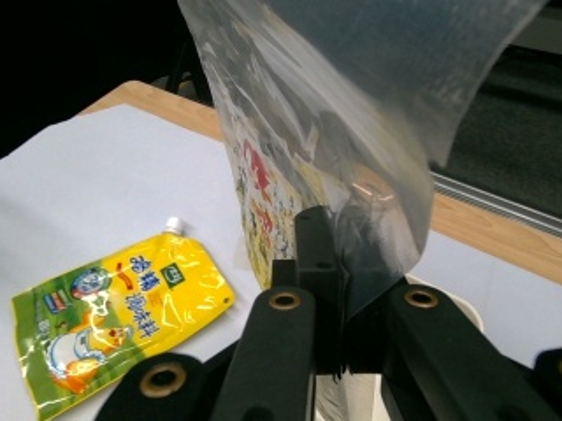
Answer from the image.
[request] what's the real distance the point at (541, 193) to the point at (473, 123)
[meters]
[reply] 0.41 metres
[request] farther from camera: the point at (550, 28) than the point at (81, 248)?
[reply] yes
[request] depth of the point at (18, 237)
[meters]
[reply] 0.50 metres
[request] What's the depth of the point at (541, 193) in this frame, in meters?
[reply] 1.26 metres
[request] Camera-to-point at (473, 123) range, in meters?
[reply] 1.52 metres
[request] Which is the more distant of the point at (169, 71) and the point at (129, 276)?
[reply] the point at (169, 71)
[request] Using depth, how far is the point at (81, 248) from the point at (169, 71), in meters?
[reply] 1.33 metres
